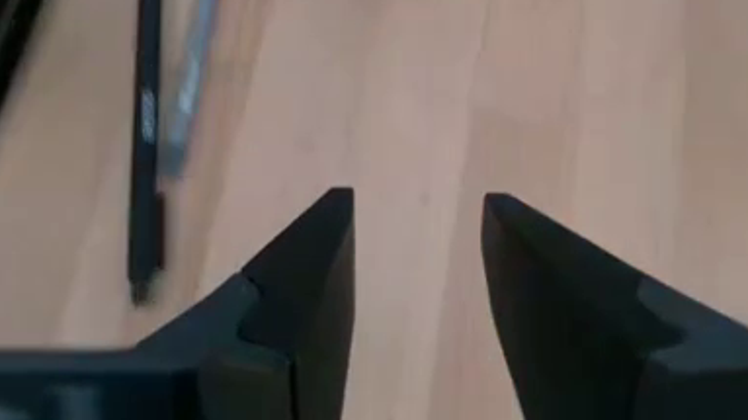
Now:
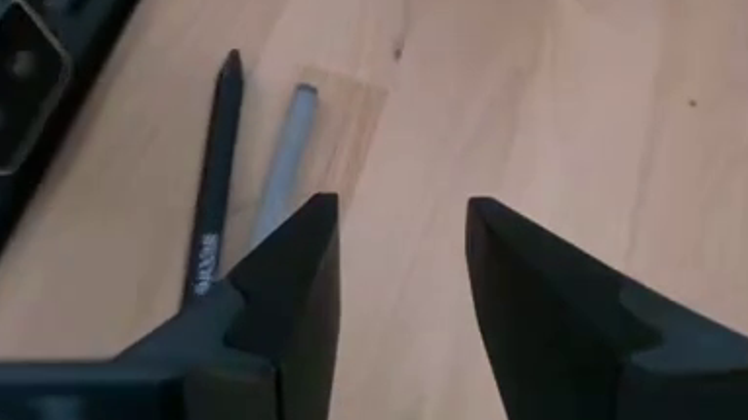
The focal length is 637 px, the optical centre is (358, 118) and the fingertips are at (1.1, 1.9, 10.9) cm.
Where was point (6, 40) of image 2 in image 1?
out of view
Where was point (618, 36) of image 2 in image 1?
out of view
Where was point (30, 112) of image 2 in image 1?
out of view
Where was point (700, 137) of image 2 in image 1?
out of view
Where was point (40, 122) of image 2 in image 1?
[2, 29]
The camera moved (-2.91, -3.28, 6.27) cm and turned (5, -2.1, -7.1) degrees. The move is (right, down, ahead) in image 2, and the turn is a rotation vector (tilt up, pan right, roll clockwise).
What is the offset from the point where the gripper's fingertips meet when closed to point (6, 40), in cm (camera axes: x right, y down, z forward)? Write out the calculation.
Same point in image 1: out of view, so can't triangulate
Estimated depth ≈ 17.4 cm
Right of the camera = (x − centre x) × depth ÷ focal length = (6 − 358) × 17.4 ÷ 637 = -9.6 cm
Down from the camera = (y − centre y) × depth ÷ focal length = (40 − 118) × 17.4 ÷ 637 = -2.1 cm
Offset = (right, down, depth) − fingertips = (-9.6, -2.1, 17.4) − (1.1, 1.9, 10.9) = (-10.7, -4.0, 6.5) cm
Between the fingers? no
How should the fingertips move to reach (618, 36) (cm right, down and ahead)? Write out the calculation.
Same point in image 1: out of view, so can't triangulate
Estimated depth ≈ 24.6 cm
Right of the camera = (x − centre x) × depth ÷ focal length = (618 − 358) × 24.6 ÷ 637 = 10.0 cm
Down from the camera = (y − centre y) × depth ÷ focal length = (36 − 118) × 24.6 ÷ 637 = -3.2 cm
Offset = (right, down, depth) − fingertips = (10.0, -3.2, 24.6) − (1.1, 1.9, 10.9) = (8.9, -5.1, 13.7) cm
Between the fingers? no
